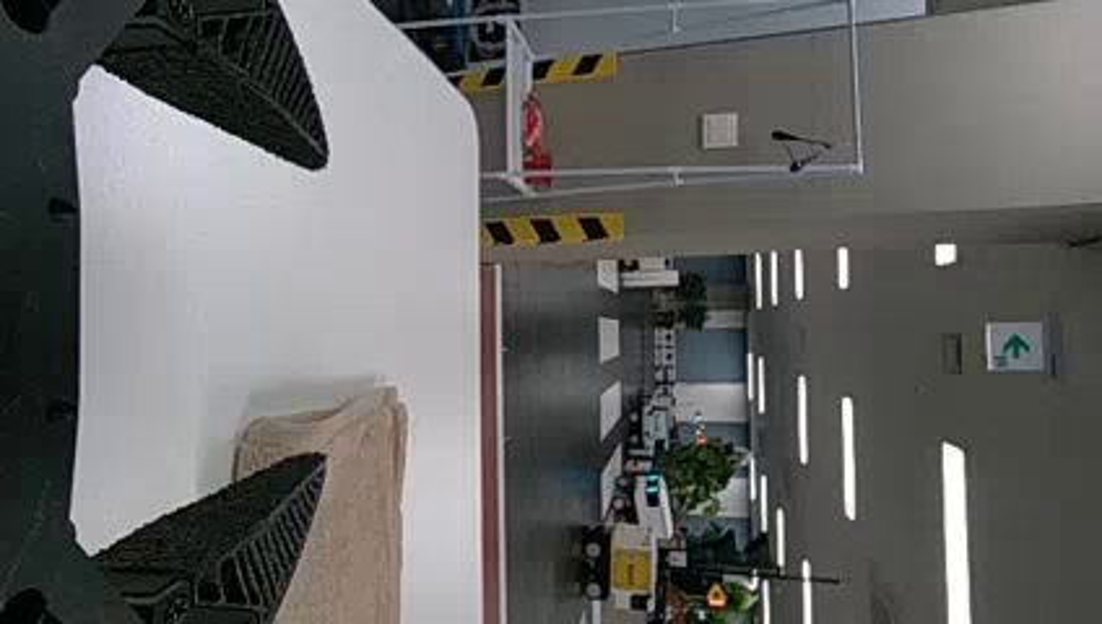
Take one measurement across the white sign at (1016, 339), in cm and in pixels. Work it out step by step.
Real size ≈ 21.6 cm
Edge pixels: (1016, 323), (1016, 370)
Apparent size = 370 - 323 = 47 px
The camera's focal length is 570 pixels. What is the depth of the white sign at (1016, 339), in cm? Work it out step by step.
Depth = focal length * real size / apparent size = 570 * 21.6 / 47 = 262.0 cm
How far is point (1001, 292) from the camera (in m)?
2.977
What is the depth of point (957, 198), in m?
1.839
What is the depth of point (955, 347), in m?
3.476
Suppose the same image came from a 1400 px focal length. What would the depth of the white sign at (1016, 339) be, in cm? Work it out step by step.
Depth = focal length * real size / apparent size = 1400 * 21.6 / 47 = 643.4 cm
